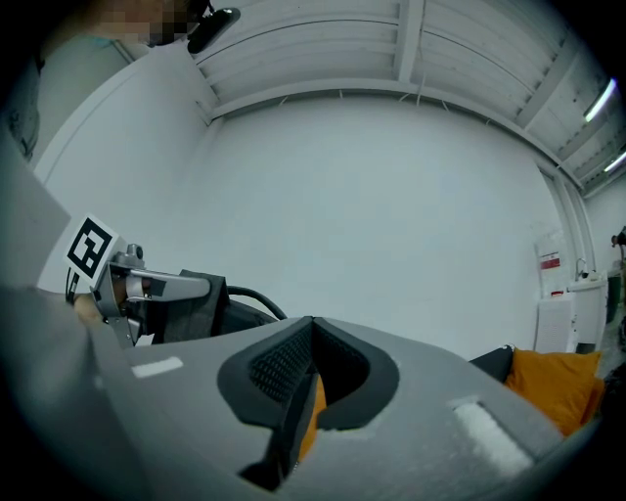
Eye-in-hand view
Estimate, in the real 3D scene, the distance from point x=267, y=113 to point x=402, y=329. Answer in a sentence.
Taking depth into account, point x=267, y=113 and point x=402, y=329 are 1.853 meters apart.

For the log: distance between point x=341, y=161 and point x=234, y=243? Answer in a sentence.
The vector from point x=341, y=161 to point x=234, y=243 has a length of 0.775 meters.

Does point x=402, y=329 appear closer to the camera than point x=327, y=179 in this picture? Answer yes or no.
yes

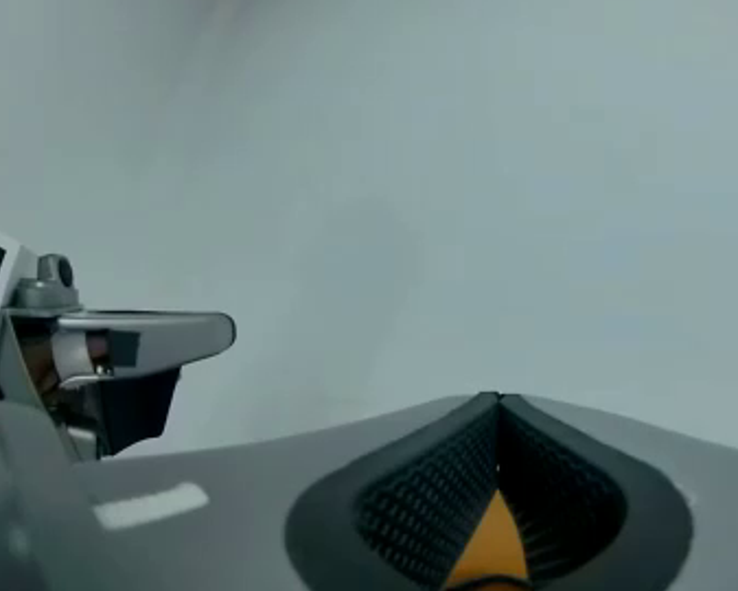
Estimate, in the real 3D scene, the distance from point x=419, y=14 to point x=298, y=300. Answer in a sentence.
Taking depth into account, point x=419, y=14 and point x=298, y=300 are 0.768 meters apart.

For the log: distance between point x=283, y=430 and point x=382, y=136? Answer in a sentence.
The vector from point x=283, y=430 to point x=382, y=136 has a length of 0.651 meters.

